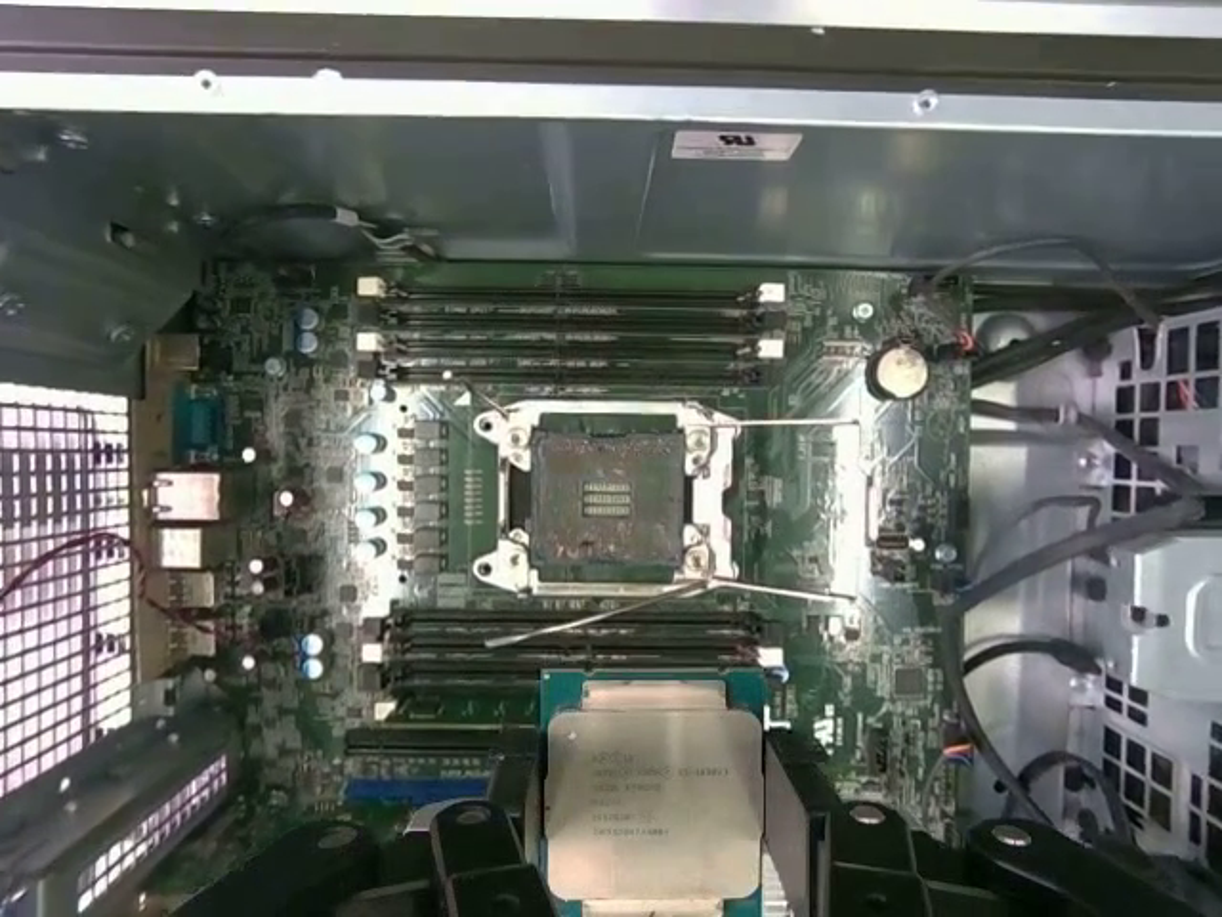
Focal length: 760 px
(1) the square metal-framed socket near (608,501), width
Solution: 8.6 centimeters
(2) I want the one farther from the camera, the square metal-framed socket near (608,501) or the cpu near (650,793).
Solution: the square metal-framed socket
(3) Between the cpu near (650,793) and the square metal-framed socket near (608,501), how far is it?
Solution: 15.3 centimeters
